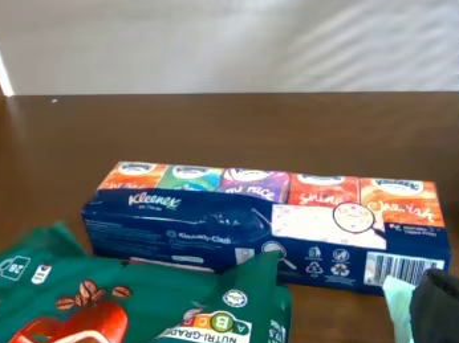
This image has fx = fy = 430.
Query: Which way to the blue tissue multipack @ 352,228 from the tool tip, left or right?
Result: right
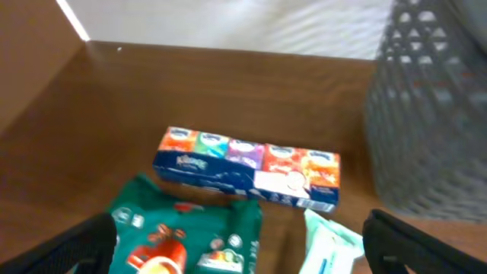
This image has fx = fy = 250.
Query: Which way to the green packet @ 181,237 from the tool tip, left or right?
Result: left
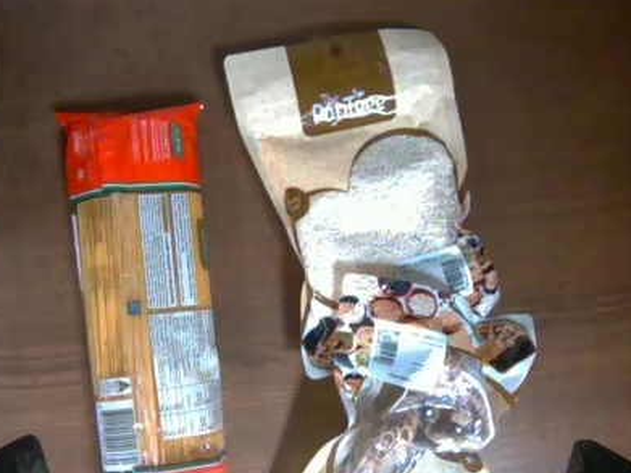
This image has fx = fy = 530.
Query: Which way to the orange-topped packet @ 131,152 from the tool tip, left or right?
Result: left
